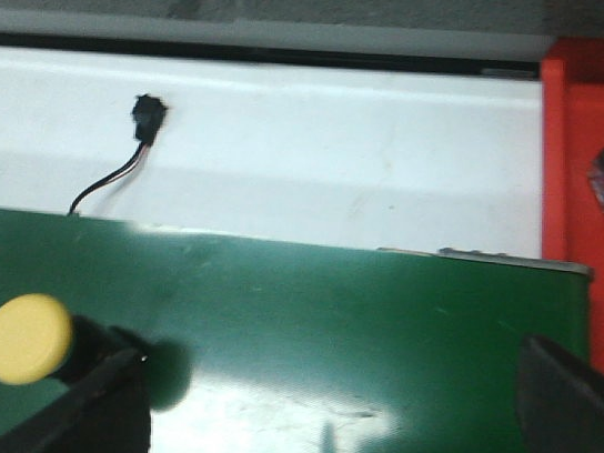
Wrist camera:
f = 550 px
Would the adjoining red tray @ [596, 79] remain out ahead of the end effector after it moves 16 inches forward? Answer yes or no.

No

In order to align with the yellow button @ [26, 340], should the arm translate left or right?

Left

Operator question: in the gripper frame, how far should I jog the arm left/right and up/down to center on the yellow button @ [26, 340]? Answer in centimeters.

Left: 11.8 centimeters / down: 4.0 centimeters

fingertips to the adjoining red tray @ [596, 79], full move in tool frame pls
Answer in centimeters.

Right: 18.7 centimeters / up: 3.8 centimeters / forward: 30.7 centimeters

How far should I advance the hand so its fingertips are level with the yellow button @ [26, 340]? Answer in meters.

~0.085 meters

